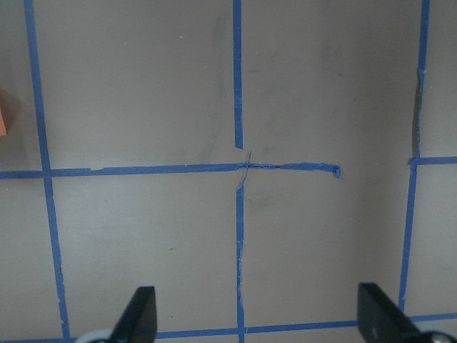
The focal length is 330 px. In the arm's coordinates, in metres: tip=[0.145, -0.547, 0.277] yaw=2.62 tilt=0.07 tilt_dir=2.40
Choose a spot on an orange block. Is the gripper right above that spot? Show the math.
Orange block: at (2, 123)
Going straight down, the gripper lands at: (225, 191)
Offset right in the image ~ -0.268 m
Offset up in the image ~ 0.095 m
Image right, in the arm's axes = (cos(yaw), sin(yaw)) = (cos(2.62), sin(2.62)) = (-0.867, 0.498)
Image up, in the arm's axes = (-sin(yaw), cos(yaw)) = (-0.498, -0.867)
Move = offset right * image right + offset up * image up = -0.268 * (-0.867, 0.498) + 0.095 * (-0.498, -0.867) = (0.185, -0.216) m
New position = tip + move = (0.145, -0.547) + (0.185, -0.216) = (0.330, -0.763) m
Length of the move = sqrt(0.185**2 + (-0.216)**2) = 0.284 m
Lined up (within 0.02 m)? 0.284 >= 0.02, so no
